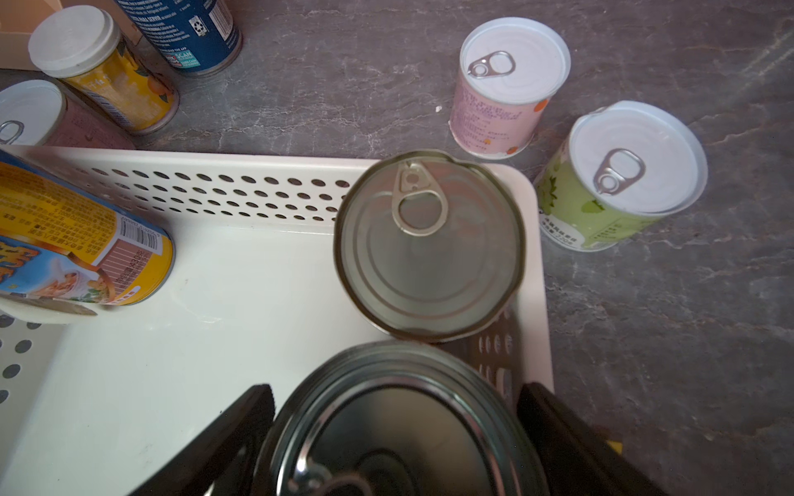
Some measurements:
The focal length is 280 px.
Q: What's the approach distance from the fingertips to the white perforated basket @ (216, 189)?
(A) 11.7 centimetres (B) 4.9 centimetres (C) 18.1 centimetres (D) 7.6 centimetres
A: A
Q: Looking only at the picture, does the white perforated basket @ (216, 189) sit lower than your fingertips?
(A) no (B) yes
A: A
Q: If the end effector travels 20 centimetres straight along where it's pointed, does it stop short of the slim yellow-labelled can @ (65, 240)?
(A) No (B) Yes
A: A
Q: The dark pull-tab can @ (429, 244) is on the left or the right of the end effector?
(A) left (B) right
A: B
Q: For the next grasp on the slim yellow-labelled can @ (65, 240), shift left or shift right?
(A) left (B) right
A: A
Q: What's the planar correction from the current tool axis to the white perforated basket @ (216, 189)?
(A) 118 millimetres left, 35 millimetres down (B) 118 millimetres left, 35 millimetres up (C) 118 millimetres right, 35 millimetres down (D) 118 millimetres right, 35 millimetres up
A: B
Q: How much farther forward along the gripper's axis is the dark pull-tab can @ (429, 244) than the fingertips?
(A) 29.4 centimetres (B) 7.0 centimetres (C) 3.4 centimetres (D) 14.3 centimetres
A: C
